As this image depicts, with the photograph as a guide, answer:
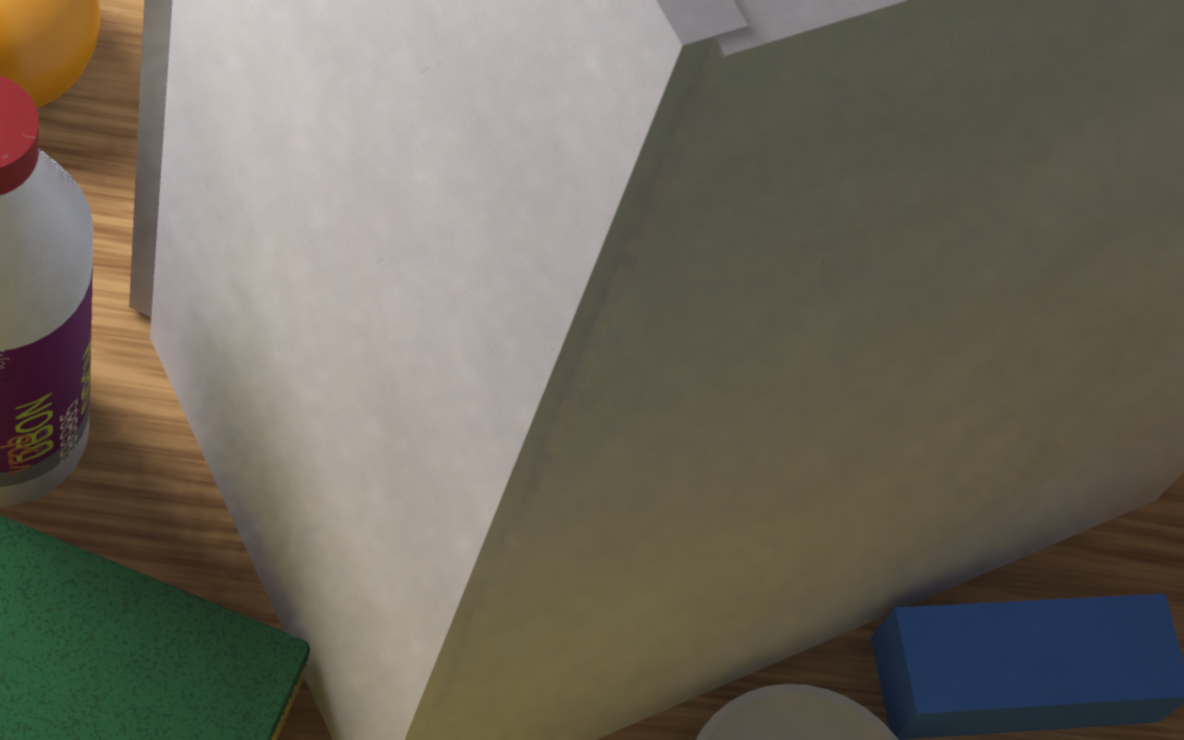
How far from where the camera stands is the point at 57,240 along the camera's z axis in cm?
59.5

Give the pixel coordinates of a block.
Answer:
[1028,665]

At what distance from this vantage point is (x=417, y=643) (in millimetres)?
565

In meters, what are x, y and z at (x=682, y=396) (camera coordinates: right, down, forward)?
(0.018, 0.005, 0.458)

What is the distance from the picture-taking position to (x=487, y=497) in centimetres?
47.9

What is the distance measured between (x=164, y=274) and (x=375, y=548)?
0.514ft

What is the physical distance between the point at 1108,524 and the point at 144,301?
0.338 meters

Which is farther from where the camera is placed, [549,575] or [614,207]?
[549,575]

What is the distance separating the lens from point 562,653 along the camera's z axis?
1.940 feet

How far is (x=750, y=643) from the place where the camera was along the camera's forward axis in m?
0.684

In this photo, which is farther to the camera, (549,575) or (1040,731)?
(1040,731)

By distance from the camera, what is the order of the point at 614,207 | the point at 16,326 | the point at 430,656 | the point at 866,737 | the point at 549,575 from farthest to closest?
1. the point at 866,737
2. the point at 16,326
3. the point at 430,656
4. the point at 549,575
5. the point at 614,207

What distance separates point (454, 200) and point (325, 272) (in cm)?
10.1

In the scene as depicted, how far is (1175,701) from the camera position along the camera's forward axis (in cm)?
72.5

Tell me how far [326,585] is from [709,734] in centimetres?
13.8

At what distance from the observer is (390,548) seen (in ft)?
1.834

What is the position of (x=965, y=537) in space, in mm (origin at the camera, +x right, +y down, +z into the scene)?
(116, 52, 696)

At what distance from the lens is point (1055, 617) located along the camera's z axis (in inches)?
28.56
